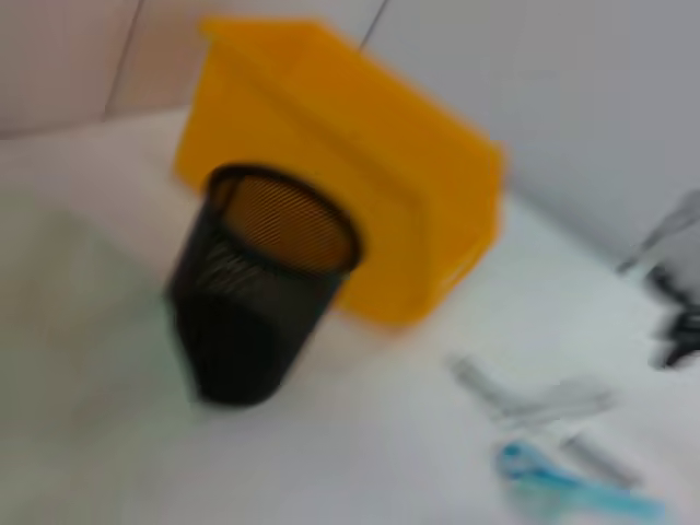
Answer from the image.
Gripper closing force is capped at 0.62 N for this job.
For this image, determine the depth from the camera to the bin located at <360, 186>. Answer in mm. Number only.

404

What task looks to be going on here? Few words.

Possibly moving the mesh cup

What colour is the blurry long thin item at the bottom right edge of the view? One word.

Blue

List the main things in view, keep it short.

Mesh cup, plastic bin, blurry small items

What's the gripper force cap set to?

0.62 N

